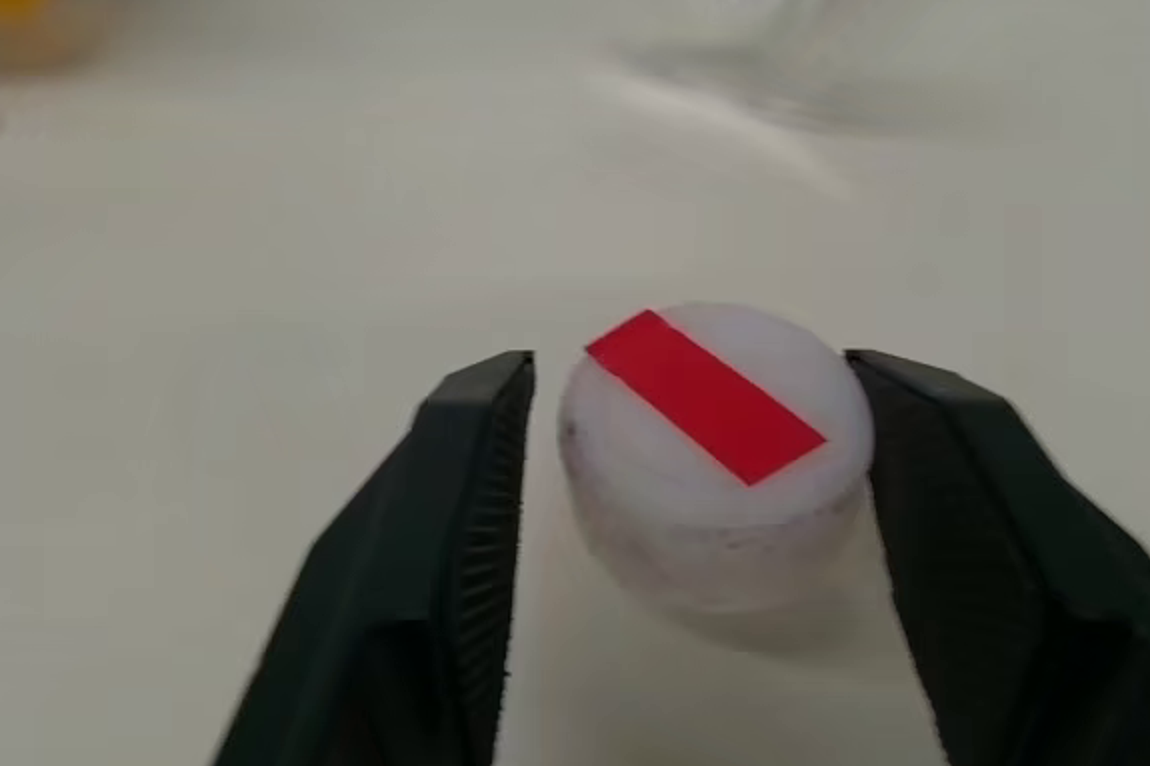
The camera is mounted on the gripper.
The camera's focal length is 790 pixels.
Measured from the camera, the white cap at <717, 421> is 0.086 m away.
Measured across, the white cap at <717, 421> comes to 0.034 m.
